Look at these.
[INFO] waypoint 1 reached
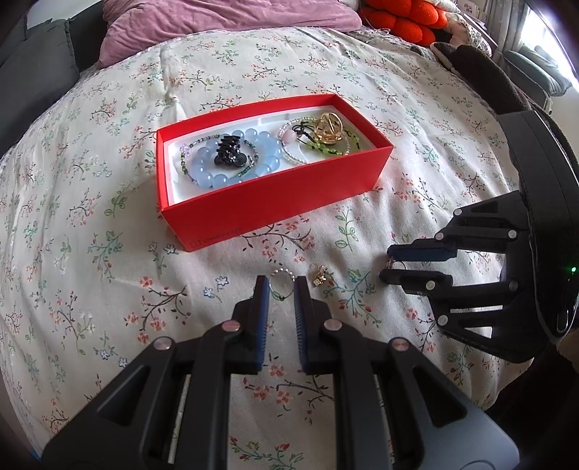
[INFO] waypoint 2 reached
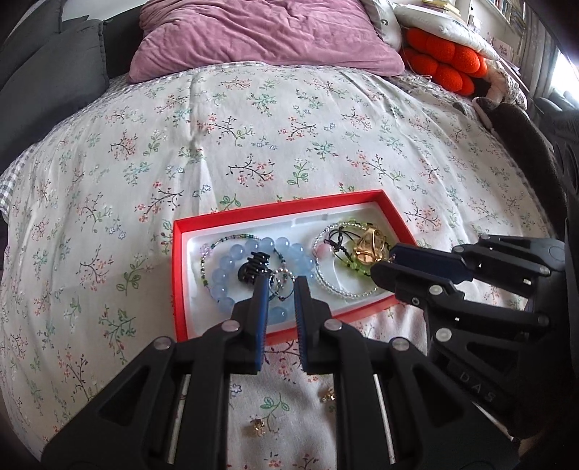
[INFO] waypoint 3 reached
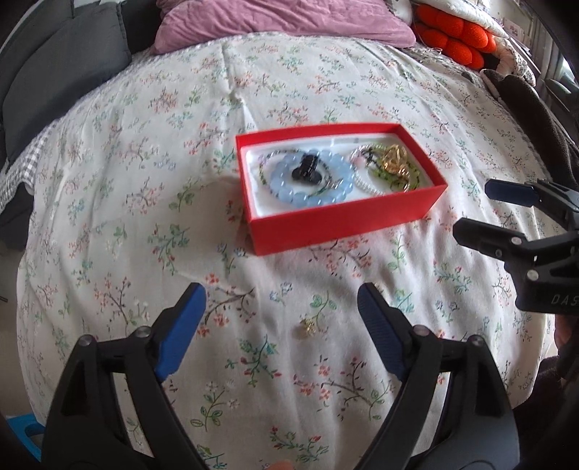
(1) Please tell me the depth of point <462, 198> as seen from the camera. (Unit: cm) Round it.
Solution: Roughly 21cm.
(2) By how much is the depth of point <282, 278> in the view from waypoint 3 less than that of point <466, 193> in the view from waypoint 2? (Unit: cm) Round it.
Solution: 9cm.
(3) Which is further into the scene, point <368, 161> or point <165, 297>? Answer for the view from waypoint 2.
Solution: Point <368, 161>.
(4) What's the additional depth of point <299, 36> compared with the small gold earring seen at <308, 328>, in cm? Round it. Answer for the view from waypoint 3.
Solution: Roughly 28cm.
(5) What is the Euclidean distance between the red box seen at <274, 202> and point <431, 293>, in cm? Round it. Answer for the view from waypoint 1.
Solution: Roughly 13cm.
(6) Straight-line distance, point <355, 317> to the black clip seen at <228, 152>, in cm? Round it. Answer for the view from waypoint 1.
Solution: Roughly 15cm.
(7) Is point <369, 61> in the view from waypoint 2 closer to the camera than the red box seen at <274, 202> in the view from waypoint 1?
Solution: No.
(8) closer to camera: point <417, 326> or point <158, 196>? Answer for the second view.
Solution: Point <417, 326>.
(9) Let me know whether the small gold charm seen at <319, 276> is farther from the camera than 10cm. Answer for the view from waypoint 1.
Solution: Yes.
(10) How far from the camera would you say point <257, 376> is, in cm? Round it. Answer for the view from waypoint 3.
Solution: Roughly 14cm.
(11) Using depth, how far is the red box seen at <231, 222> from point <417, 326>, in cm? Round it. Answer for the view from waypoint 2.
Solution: Roughly 19cm.
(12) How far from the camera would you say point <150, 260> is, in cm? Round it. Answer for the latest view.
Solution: Roughly 18cm.
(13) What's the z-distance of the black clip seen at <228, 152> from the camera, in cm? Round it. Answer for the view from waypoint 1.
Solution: Roughly 15cm.
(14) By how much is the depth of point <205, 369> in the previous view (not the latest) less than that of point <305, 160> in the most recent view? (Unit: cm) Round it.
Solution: 12cm.
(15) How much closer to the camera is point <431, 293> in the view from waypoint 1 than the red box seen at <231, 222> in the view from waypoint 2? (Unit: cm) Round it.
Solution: 5cm.
